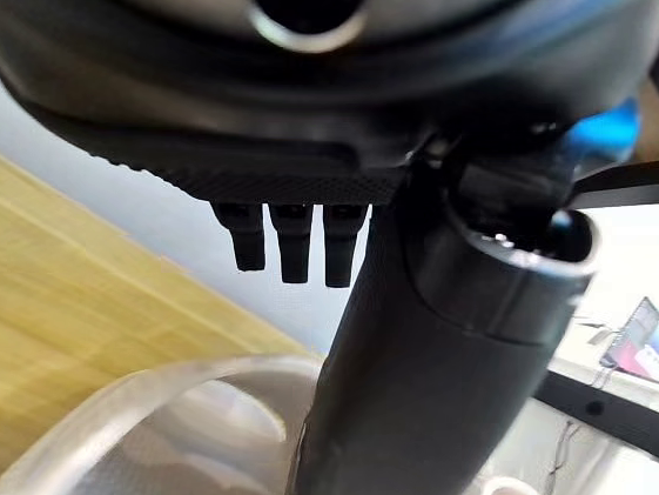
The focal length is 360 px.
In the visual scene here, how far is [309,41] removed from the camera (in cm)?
4.7

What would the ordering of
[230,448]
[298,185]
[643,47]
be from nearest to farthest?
[643,47]
[298,185]
[230,448]

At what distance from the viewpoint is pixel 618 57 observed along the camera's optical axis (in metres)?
0.047

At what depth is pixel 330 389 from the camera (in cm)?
7.7

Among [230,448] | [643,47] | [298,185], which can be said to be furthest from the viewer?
[230,448]

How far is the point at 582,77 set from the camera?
48mm

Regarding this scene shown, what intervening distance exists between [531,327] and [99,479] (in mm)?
137

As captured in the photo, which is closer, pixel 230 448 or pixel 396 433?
pixel 396 433

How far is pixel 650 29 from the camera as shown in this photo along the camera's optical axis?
4.6 cm

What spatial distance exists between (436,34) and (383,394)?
2.29 inches

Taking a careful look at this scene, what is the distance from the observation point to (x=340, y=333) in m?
0.075

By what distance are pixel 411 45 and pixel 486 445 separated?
70 mm

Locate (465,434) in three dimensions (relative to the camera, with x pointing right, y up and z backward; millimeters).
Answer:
(26, -35, -66)

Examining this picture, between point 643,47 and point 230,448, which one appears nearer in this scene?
point 643,47

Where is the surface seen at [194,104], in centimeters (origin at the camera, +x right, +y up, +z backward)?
(-2.0, 2.1, -5.4)

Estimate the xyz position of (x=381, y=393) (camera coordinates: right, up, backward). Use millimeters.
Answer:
(10, -28, -66)

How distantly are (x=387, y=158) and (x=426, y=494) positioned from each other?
2.87 inches

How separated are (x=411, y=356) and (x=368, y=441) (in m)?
0.027

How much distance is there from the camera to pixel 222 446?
0.469 feet

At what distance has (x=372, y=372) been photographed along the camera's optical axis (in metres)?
0.066

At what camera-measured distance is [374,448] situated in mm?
74

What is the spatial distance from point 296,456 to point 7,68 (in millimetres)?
104
